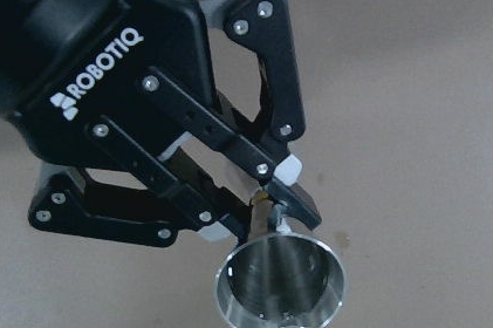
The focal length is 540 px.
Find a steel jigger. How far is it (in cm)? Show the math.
Position in the image: (279, 282)
Endpoints: (231, 253), (341, 305)
Apparent size = sqrt((341 - 231)**2 + (305 - 253)**2) = 122 px
Actual size ~ 4.7 cm
Distance from the camera = focal length * actual size / apparent size = 540 * 4.7 / 122 = 20.8 cm
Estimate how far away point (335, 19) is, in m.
0.379
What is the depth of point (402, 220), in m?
0.417
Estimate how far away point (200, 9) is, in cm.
18.1
